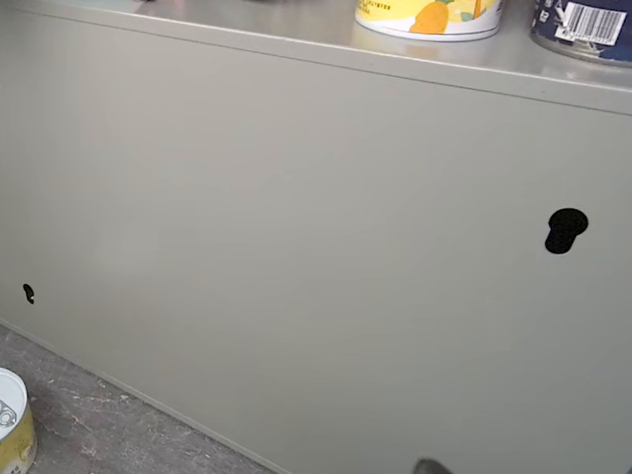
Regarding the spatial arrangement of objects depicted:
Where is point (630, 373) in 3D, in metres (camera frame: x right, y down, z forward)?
(0.146, 0.062, 0.335)

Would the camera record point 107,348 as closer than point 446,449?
No

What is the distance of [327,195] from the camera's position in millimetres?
330

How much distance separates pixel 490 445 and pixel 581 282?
12.6 cm

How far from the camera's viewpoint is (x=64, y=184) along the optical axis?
1.285 feet

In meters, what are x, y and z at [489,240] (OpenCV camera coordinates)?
(0.083, 0.000, 0.319)

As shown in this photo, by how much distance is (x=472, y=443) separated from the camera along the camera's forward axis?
1.291ft

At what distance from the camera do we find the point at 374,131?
303 mm

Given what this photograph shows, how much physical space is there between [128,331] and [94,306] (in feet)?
0.13

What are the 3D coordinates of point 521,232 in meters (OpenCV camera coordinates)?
(0.095, -0.004, 0.311)

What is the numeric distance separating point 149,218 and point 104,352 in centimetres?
17.7

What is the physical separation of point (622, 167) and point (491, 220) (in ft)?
0.18

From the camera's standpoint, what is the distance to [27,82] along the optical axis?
0.35 metres

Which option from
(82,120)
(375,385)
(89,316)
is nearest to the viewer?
(82,120)

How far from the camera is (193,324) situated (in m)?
0.42

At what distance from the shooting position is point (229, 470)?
0.47m

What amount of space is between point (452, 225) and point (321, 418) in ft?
0.61

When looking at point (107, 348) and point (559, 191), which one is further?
point (107, 348)

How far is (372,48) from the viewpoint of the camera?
0.29m

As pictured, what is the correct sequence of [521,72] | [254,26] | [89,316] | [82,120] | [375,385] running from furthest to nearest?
[89,316], [375,385], [82,120], [254,26], [521,72]

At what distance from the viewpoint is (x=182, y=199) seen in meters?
0.36

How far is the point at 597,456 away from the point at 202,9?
12.97 inches

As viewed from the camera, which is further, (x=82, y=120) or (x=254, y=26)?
(x=82, y=120)
